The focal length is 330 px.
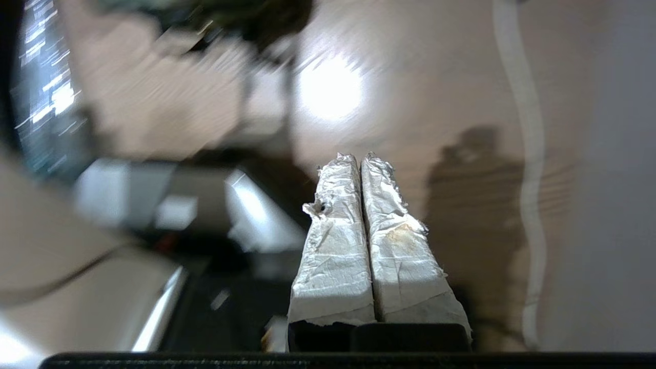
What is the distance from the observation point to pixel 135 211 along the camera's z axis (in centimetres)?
54.2

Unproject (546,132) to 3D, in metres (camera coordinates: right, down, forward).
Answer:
(0.406, -0.099, 0.617)

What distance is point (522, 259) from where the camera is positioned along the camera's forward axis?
68.2 centimetres

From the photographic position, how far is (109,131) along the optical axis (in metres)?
0.775

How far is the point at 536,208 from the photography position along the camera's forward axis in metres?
0.654

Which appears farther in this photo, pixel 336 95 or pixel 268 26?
pixel 336 95

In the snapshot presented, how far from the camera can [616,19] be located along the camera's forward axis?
541 millimetres

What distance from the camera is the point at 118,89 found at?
29.43 inches

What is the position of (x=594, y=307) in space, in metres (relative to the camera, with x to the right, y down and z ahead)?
(0.497, 0.228, 0.618)

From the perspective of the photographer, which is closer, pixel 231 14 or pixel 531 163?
pixel 231 14

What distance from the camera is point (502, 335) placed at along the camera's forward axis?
72.8 cm

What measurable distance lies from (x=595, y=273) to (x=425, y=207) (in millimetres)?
320

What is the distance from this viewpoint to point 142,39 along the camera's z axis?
713mm

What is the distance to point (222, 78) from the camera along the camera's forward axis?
699 mm

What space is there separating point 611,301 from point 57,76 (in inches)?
46.99

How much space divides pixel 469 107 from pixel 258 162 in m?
0.444

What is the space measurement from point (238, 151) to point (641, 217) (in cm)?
70.8

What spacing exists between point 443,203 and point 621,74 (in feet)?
1.152

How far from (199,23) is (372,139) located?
36.7 cm

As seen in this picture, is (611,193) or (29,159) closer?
(611,193)

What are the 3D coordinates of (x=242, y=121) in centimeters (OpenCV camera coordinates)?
(-18.8, -13.9, 71.2)
